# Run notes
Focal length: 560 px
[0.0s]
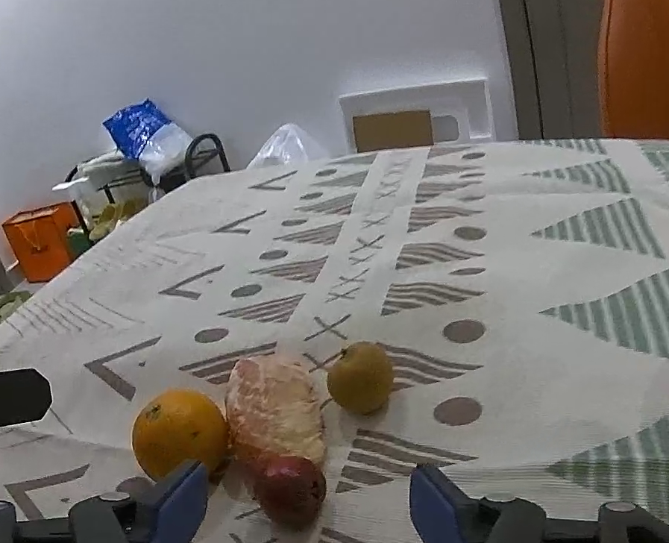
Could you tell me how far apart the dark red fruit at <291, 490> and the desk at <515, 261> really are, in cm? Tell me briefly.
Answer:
Straight line: 17.5 centimetres.
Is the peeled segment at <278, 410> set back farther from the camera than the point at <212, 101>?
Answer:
no
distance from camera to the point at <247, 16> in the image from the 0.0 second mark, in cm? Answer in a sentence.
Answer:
The depth is 166.3 centimetres.
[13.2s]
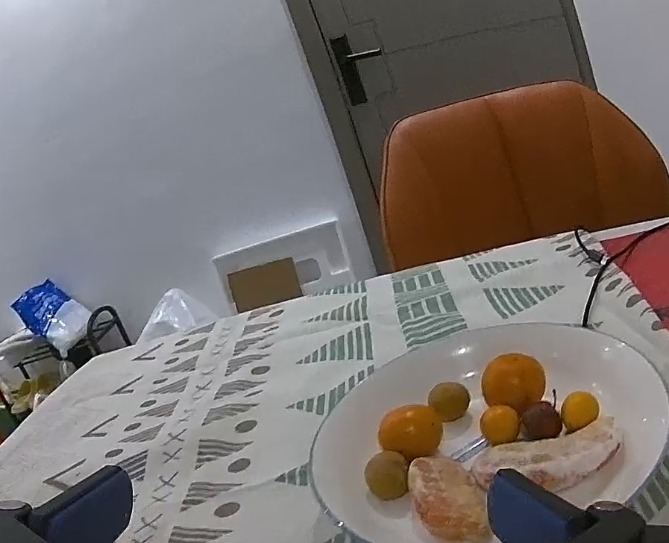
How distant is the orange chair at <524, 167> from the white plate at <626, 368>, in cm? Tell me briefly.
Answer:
Close to 63.2 centimetres.
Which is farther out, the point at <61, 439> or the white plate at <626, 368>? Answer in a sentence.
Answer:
The point at <61, 439> is the farther one.
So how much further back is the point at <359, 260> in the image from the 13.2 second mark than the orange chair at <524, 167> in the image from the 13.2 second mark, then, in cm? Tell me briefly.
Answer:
Estimated 105.4 centimetres.
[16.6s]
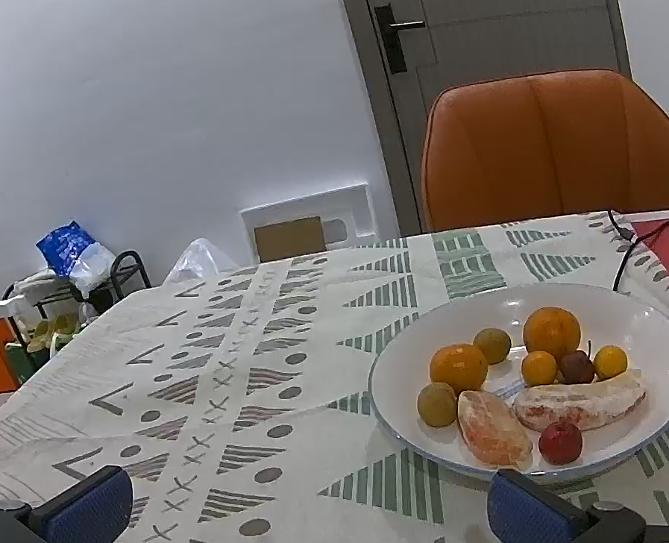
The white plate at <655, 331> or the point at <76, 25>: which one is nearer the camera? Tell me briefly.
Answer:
The white plate at <655, 331>, by the look of it.
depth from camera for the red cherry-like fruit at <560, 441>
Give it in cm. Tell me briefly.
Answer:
About 27.8 centimetres.
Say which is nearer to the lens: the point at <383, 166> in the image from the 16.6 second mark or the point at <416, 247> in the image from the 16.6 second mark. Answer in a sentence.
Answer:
The point at <416, 247> in the image from the 16.6 second mark is nearer.
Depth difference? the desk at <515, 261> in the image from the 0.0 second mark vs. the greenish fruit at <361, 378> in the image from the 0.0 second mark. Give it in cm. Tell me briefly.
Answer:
Looks like 7.1 centimetres.
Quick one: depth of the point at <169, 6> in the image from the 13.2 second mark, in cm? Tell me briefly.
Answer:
Roughly 168.7 centimetres.
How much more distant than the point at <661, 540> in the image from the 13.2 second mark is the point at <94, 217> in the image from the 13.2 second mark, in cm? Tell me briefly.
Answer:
Around 188.5 centimetres, I think.
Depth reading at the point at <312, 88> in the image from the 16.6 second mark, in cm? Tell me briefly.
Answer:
181.4 centimetres from the camera.
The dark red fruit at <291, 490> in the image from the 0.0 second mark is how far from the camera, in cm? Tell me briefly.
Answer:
Roughly 17.1 centimetres from the viewpoint.
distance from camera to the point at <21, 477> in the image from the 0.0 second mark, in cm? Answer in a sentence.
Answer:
The point at <21, 477> in the image from the 0.0 second mark sits about 22.5 centimetres away.
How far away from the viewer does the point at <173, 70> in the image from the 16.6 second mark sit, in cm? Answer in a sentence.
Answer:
That's 183.9 centimetres.
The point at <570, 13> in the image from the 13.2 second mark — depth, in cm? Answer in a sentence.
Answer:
That's 158.2 centimetres.
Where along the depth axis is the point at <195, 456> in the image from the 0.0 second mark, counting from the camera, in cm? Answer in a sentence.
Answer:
I'd estimate 19.4 centimetres.
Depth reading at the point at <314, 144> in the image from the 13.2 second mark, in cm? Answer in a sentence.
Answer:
That's 181.8 centimetres.
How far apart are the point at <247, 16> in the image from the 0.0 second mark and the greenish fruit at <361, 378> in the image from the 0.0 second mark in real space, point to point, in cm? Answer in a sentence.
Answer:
I get 171.7 centimetres.
